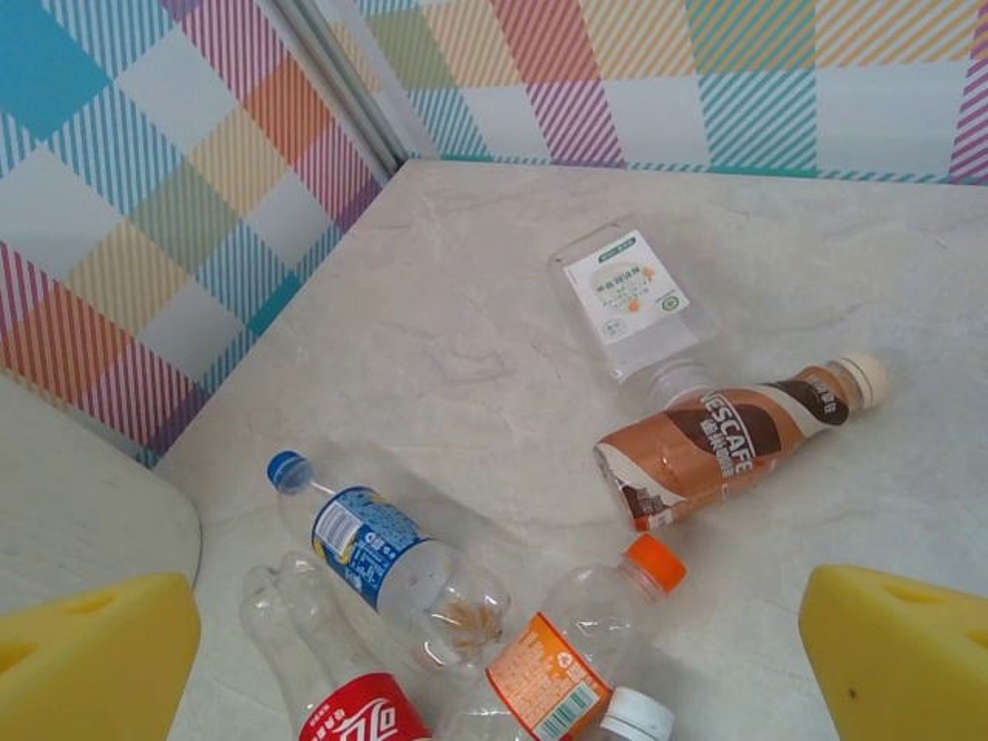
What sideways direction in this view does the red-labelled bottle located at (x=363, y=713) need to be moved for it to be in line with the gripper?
right
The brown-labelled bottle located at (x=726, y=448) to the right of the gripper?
yes
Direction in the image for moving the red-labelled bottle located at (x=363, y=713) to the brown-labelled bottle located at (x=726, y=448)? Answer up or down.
up
